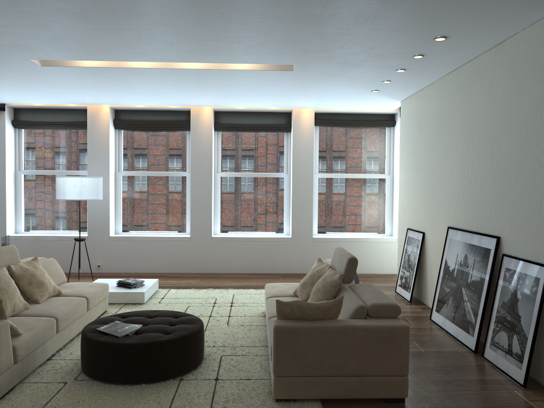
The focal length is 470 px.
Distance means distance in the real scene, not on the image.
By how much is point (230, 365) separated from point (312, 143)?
522cm

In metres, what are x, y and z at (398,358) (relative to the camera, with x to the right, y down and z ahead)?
(0.92, 1.13, 3.44)

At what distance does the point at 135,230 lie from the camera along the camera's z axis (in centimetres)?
886

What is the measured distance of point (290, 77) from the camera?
6027 mm

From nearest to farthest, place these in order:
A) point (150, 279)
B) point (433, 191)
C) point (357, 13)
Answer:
point (357, 13) → point (433, 191) → point (150, 279)

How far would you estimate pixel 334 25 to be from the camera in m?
4.09

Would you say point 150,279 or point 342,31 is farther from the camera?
point 150,279

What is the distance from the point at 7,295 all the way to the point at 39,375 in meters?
0.84

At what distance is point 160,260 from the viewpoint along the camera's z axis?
8.56 meters

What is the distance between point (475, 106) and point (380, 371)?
310 centimetres

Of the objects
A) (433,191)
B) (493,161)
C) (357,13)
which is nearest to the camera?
(357,13)

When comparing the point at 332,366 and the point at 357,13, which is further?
the point at 357,13

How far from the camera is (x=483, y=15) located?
12.5 feet

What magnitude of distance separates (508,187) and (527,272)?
0.83m

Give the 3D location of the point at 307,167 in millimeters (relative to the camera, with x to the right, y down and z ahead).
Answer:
(654, -664, 8598)

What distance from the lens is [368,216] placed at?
355 inches

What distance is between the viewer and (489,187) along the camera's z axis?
4718 millimetres

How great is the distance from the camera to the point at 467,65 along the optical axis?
17.2ft

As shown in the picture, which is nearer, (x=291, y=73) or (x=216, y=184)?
(x=291, y=73)

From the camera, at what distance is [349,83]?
6.33 metres

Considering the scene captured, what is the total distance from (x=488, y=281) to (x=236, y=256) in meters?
4.92

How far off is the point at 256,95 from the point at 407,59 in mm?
2750

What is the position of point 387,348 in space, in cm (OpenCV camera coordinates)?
(84, 105, 343)
